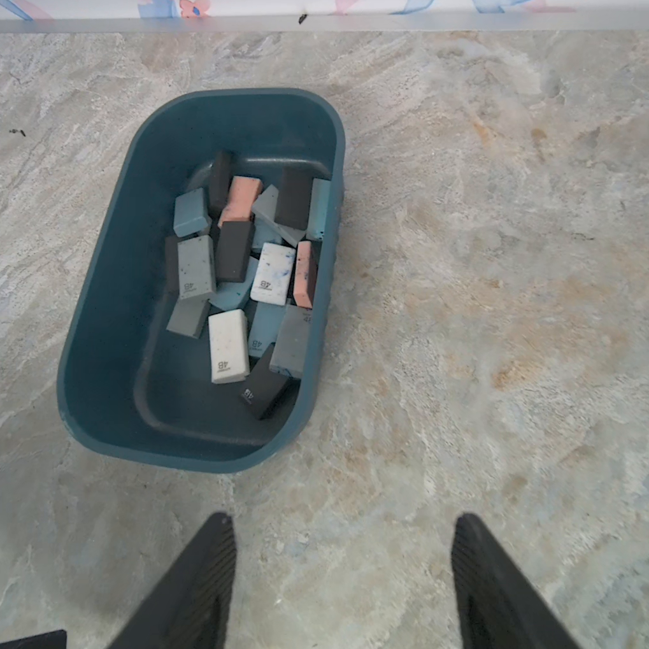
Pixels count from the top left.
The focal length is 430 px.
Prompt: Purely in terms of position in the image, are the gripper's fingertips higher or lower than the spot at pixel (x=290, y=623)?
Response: higher

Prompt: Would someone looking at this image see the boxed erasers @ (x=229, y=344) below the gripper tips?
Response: no

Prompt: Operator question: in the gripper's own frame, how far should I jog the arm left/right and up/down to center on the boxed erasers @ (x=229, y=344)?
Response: left by 0.083m / down by 0.075m

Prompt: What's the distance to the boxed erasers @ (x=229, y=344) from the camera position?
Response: 0.300m

